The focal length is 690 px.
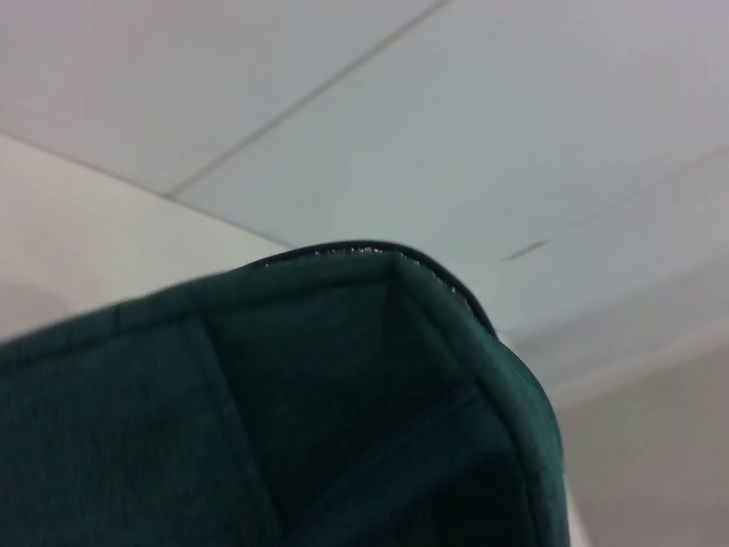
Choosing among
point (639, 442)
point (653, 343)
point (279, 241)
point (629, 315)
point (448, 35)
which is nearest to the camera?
point (448, 35)

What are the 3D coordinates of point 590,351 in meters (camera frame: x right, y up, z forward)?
(0.394, -0.127, 1.178)

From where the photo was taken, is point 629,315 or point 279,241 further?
point 629,315

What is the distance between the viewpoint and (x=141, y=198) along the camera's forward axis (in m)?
0.454

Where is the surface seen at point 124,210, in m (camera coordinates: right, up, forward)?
(-0.145, 0.042, 0.437)

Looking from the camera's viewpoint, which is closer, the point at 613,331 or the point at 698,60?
the point at 698,60

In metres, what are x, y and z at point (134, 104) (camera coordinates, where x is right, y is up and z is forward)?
(-0.121, 0.094, 0.381)

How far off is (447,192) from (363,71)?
179 mm

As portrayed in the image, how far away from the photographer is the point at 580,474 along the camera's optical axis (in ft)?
5.075

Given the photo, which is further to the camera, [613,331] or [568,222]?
[613,331]

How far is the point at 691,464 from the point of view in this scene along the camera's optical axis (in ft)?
4.792

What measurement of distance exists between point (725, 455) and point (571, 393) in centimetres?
32.8

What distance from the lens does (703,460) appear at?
1453 millimetres

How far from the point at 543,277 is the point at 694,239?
177mm

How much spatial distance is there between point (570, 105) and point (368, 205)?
0.165m

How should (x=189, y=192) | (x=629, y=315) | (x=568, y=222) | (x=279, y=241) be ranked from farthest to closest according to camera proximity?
(x=629, y=315) > (x=568, y=222) > (x=279, y=241) > (x=189, y=192)

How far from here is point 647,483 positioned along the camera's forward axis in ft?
4.893

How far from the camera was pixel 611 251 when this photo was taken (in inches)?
30.32

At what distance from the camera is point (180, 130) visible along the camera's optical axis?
1.347ft

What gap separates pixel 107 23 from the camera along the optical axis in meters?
0.327

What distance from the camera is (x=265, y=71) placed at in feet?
1.254

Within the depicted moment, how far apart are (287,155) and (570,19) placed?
0.191 metres

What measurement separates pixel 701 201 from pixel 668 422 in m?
0.928
